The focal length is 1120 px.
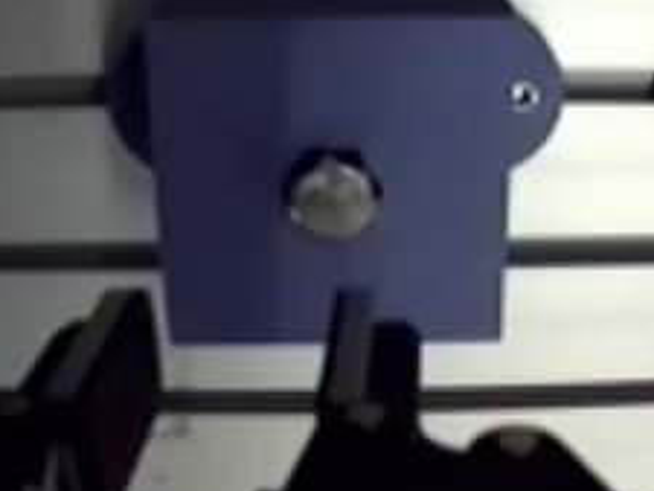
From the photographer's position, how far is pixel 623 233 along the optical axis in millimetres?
310

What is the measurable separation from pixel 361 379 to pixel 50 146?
180mm

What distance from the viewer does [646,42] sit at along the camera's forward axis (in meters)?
0.285

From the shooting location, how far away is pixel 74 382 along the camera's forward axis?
14.6 centimetres

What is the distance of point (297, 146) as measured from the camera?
0.743 ft

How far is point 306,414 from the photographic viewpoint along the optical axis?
340 mm

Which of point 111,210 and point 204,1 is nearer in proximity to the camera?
point 204,1

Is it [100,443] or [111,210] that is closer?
[100,443]

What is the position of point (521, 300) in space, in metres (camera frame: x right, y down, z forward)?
(0.057, 0.016, 0.321)

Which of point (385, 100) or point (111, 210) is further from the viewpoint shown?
point (111, 210)

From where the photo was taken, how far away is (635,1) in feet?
0.921

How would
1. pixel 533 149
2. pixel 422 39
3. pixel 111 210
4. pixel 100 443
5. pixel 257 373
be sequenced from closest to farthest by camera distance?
pixel 100 443 → pixel 422 39 → pixel 533 149 → pixel 111 210 → pixel 257 373

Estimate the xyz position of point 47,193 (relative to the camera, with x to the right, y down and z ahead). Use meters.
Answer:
(-0.079, -0.014, 0.308)

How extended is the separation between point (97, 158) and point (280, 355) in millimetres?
80

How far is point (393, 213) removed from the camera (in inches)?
9.14

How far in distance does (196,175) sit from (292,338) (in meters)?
0.043

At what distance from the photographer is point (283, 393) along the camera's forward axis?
34.5 cm

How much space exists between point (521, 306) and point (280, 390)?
0.079 metres

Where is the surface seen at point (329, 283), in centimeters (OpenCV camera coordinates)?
(0.1, 0.8, 23.9)

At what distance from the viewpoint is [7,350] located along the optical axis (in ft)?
1.088

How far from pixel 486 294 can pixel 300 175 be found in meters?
0.049

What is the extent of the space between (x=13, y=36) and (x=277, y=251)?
0.107 meters

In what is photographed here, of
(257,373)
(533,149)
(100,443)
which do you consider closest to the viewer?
(100,443)
